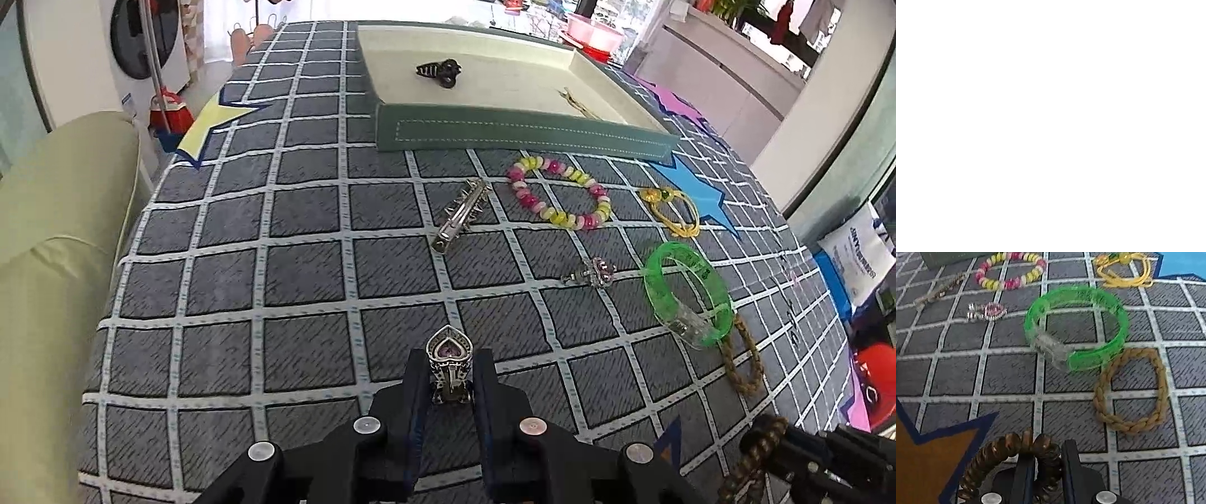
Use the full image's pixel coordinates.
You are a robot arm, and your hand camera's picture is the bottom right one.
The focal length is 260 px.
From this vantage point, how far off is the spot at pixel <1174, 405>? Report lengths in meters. 0.148 meters or so.
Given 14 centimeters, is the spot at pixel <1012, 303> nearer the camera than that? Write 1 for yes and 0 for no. 0
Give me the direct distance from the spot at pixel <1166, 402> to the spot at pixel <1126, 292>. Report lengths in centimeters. 11.0 centimeters or so.
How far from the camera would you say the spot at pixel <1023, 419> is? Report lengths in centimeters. It's 15.7 centimeters away.
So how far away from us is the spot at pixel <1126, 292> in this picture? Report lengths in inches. 8.3 inches or so.
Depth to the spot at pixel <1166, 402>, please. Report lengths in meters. I'd say 0.145 meters.
